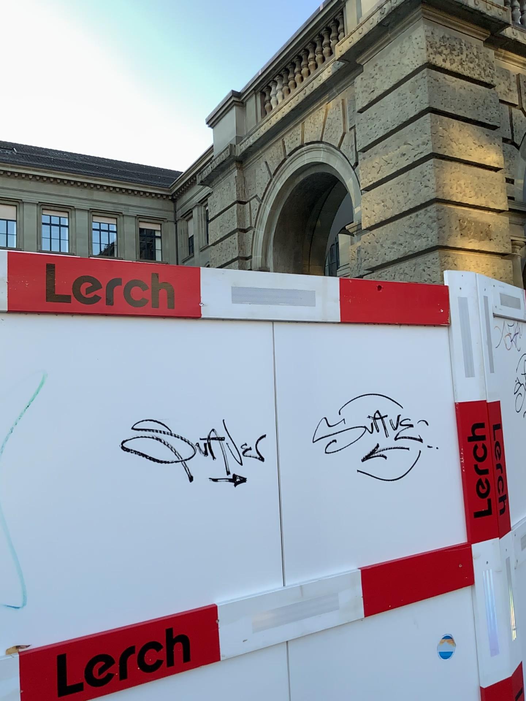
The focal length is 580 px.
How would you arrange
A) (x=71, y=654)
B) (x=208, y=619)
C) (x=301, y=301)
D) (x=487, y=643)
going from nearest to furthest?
(x=71, y=654) → (x=208, y=619) → (x=301, y=301) → (x=487, y=643)

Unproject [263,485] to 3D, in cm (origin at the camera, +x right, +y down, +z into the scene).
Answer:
(0, 42, 174)

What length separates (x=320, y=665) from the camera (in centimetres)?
177

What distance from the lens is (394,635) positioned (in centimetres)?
191

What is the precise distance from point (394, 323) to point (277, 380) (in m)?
0.52

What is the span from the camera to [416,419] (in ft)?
6.77

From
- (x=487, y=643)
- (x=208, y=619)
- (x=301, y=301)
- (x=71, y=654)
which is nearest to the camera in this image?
(x=71, y=654)

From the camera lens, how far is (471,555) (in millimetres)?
2098

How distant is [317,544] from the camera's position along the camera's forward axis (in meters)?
1.81

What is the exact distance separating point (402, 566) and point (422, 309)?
2.92 ft

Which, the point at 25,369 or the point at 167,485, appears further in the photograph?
the point at 167,485

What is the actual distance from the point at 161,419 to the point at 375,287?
870 millimetres

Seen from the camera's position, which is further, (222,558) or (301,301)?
(301,301)

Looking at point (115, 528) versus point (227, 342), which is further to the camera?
point (227, 342)

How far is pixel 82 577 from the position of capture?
1.46m

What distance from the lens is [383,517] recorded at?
1.95 meters

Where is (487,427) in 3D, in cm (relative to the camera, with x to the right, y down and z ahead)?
(84, 31, 217)

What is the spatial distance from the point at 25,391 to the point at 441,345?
1453 millimetres

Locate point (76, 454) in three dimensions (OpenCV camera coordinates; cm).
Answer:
(-47, 28, 148)

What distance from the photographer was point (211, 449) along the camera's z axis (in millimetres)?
1670

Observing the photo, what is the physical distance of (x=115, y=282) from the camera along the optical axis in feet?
5.10

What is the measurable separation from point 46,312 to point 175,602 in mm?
848

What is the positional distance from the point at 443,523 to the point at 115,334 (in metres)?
1.34
